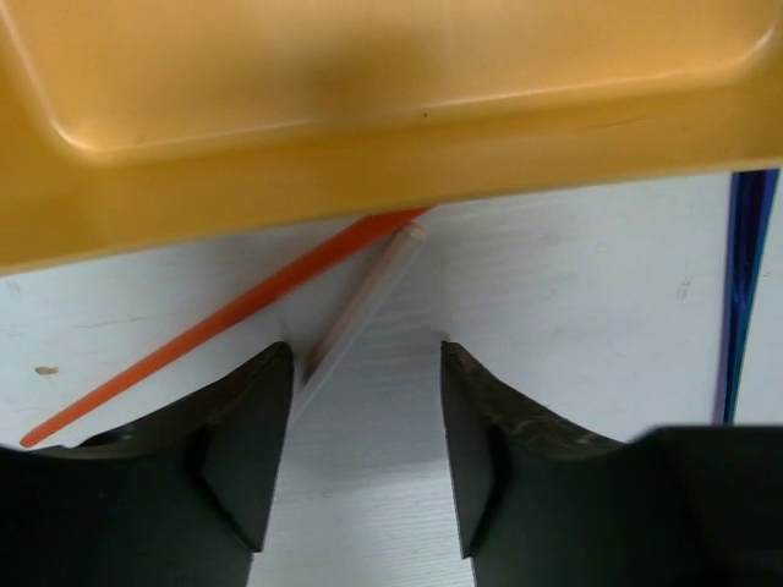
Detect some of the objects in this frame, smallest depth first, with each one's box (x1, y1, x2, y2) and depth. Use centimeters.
1. yellow plastic tray: [0, 0, 783, 270]; 11.4 cm
2. orange stick: [21, 208, 427, 448]; 13.1 cm
3. blue plastic object: [714, 170, 779, 424]; 13.2 cm
4. white stick: [288, 223, 427, 428]; 13.4 cm

